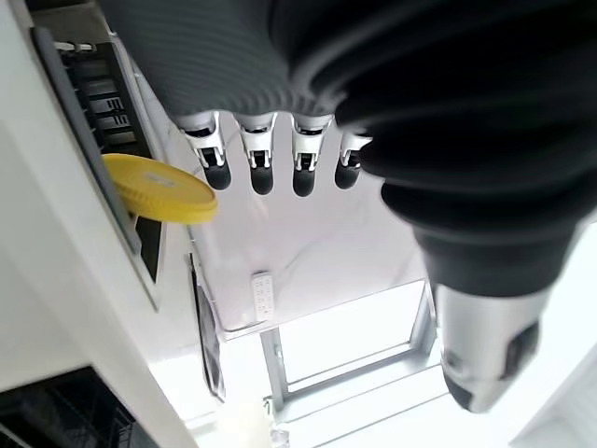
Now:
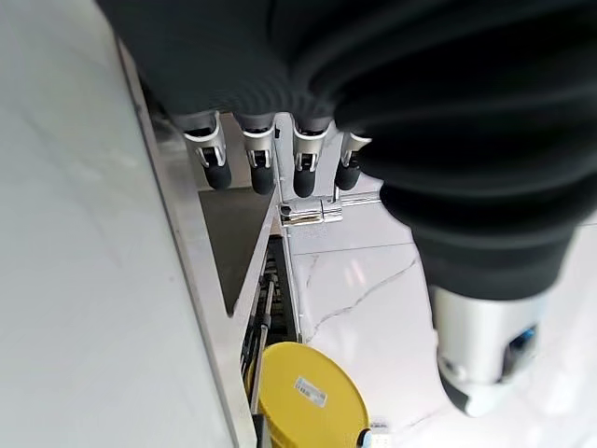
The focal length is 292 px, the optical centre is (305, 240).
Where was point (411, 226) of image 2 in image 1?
on the gripper
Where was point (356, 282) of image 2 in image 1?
hidden
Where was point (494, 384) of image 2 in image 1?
on the gripper
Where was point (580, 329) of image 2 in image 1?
hidden
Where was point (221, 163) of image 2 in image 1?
on the gripper
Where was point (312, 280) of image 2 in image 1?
hidden
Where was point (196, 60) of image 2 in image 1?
on the gripper
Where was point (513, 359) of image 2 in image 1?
on the gripper
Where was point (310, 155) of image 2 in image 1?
on the gripper
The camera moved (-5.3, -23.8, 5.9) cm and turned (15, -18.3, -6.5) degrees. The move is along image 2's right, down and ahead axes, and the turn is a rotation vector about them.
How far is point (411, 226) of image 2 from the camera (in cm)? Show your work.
In image 1: it moves with the camera, so can't triangulate
Depth ≈ 7.0 cm
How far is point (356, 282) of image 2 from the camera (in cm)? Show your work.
In image 1: hidden, so can't triangulate
Depth ≈ 68.3 cm
